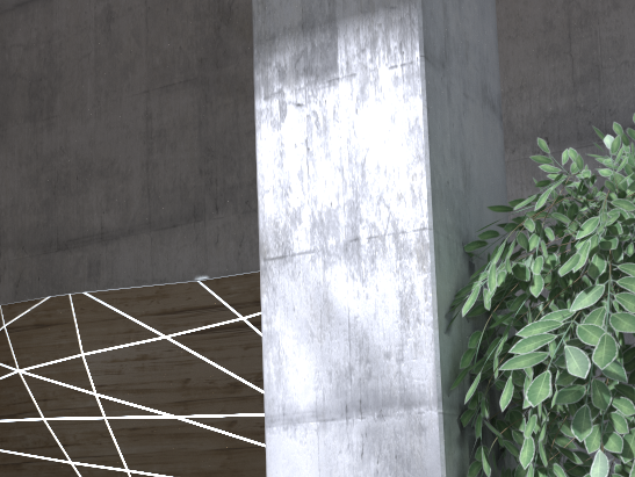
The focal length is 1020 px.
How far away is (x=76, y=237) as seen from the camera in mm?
7107

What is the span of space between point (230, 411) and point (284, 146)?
4099 mm

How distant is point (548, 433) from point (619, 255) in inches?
15.7

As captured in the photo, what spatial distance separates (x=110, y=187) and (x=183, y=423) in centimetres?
178

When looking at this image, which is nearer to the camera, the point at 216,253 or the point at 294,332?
the point at 294,332

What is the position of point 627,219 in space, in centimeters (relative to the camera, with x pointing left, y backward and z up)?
(-55, -182, 3)

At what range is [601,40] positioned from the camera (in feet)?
18.2

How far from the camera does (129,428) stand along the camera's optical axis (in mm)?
6352

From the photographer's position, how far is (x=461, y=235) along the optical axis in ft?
7.18

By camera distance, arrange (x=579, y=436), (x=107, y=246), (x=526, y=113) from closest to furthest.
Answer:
(x=579, y=436) < (x=526, y=113) < (x=107, y=246)

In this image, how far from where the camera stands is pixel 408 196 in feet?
6.83

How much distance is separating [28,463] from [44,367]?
681 millimetres

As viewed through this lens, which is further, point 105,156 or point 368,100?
point 105,156

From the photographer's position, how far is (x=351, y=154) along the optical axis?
85.3 inches

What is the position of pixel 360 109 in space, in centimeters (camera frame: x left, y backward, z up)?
(-9, -218, 26)

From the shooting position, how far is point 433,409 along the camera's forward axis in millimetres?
1958

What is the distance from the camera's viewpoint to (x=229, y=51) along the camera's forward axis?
22.2 ft

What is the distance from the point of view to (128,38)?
721 cm

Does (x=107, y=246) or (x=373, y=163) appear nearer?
(x=373, y=163)

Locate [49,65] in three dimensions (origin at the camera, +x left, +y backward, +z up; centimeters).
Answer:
(192, -754, 122)

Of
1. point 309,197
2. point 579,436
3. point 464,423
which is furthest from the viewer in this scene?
point 309,197

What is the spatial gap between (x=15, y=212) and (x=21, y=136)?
562 mm

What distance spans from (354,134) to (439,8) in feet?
1.10
